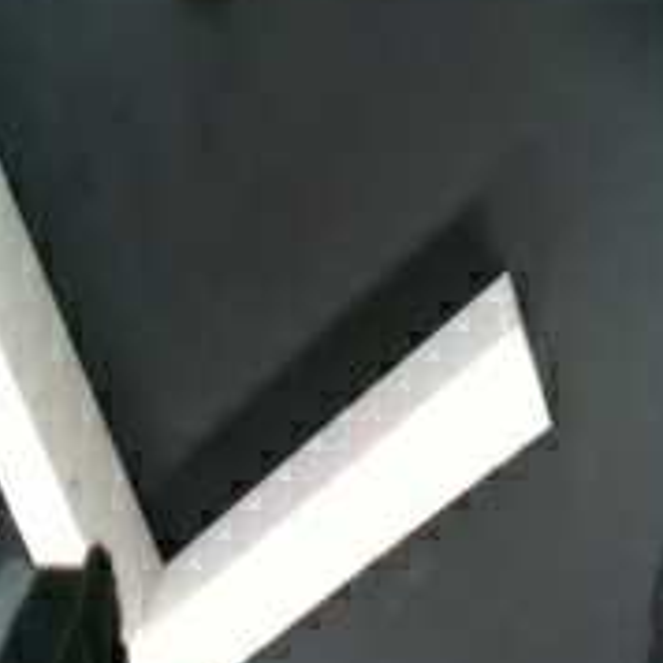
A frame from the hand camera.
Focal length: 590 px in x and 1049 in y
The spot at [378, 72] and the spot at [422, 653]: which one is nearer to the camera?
the spot at [378, 72]

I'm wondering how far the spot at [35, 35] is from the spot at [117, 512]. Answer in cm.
around 10.0 centimetres

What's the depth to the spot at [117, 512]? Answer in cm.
around 22.6 centimetres

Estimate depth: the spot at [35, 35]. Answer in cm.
around 20.8 centimetres

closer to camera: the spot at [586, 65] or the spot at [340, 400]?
the spot at [586, 65]

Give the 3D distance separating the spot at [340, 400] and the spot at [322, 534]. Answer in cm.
around 3.3 centimetres

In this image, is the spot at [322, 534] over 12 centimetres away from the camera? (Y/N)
Y

